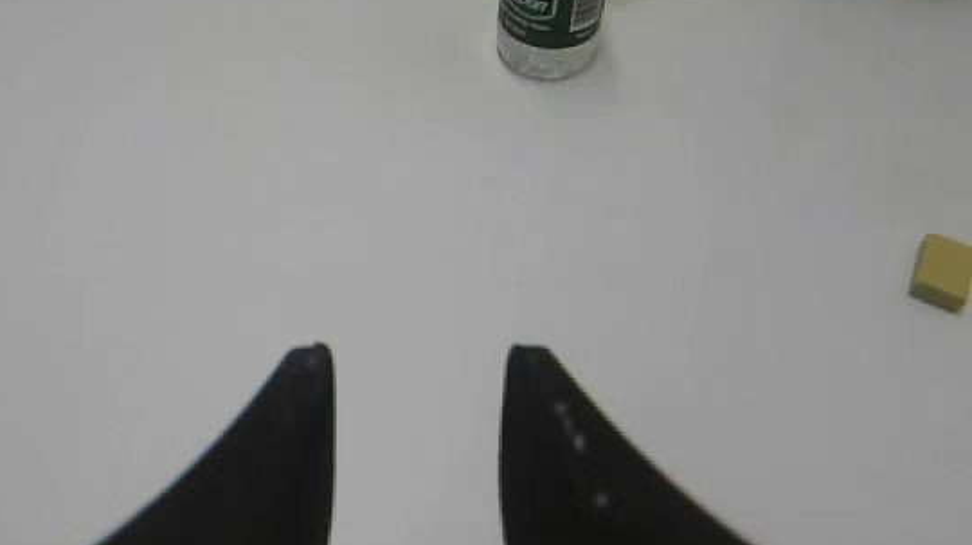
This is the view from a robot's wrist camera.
The left/right displacement of the yellow eraser at [942, 281] relative to the tool tip is 24.0 cm to the right.
Ignoring sideways offset, the yellow eraser at [942, 281] is ahead of the fingertips along the gripper's pointing direction by 25.6 cm.
